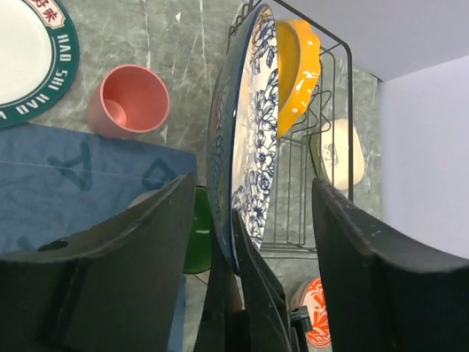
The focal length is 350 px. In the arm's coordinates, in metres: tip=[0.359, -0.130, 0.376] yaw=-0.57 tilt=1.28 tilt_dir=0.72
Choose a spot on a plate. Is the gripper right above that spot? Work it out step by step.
Plate: at (30, 43)
Spot straight below the gripper: (55, 216)
Gap right in the image ≈ -0.061 m
Gap up in the image ≈ 0.199 m
Image right, in the arm's axes = (cos(yaw), sin(yaw)) = (cos(-0.57), sin(-0.57)) = (0.842, -0.540)
Image up, in the arm's axes = (-sin(yaw), cos(yaw)) = (0.540, 0.842)
Move = gap right · image right + gap up · image up = -0.061 · (0.842, -0.540) + 0.199 · (0.540, 0.842) = (0.056, 0.200) m
Target = tip + move = (0.359, -0.130) + (0.056, 0.200) = (0.415, 0.070) m
Length of the move = √(0.056² + 0.200²) = 0.208 m
Lined up (within 0.02 m)? 0.208 ≥ 0.02, so no
